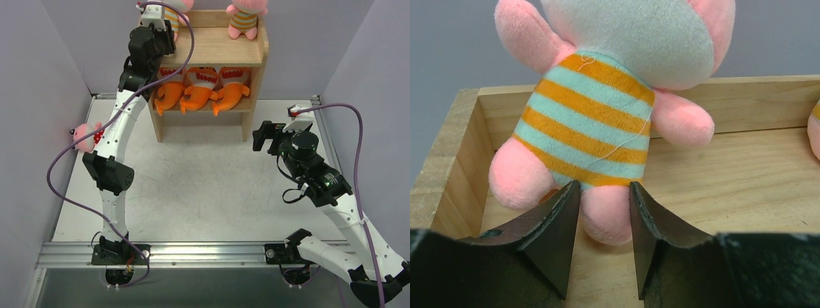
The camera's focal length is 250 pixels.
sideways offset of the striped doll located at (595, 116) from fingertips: Left: 0.2 inches.
